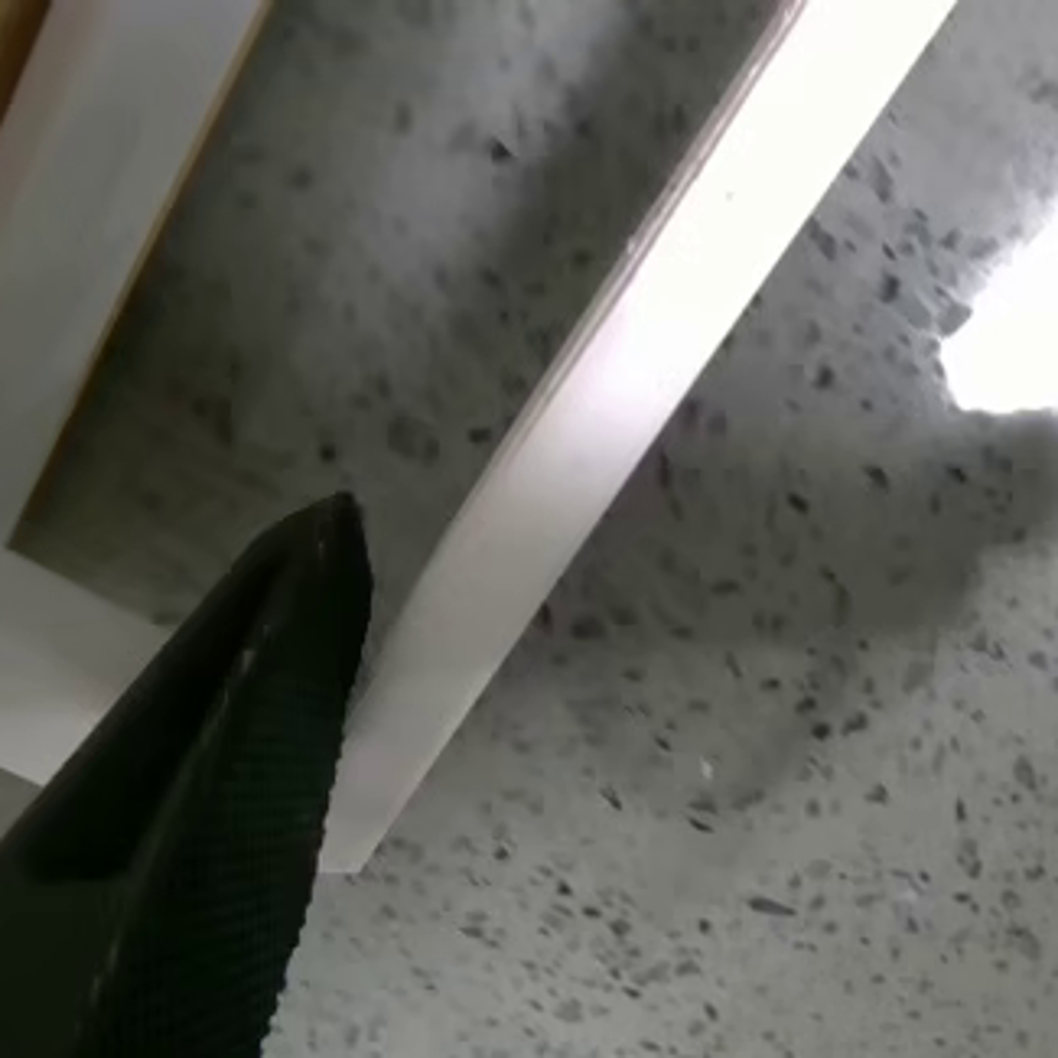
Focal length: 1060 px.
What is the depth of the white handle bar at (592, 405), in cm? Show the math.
Physical span: about 1.3 cm
Opposite edges: (549, 375), (648, 443)
Span in pixels = sqrt((648 - 549)^2 + (443 - 375)^2) = 120 px
Depth = focal length * physical span / span in pixels = 1060 * 1.3 / 120 = 11.5 cm
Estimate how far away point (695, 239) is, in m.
0.105
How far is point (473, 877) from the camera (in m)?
0.164
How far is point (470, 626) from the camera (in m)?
0.119
